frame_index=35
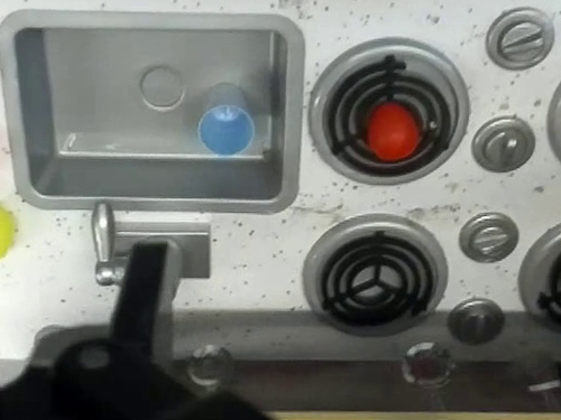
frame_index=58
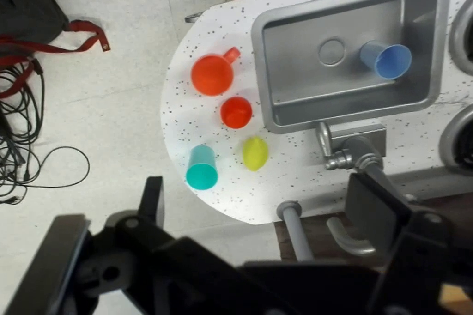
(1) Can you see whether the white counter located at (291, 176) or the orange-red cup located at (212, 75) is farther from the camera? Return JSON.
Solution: {"result": "white counter"}
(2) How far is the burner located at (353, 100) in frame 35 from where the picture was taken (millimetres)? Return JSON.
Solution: {"result_mm": 678}
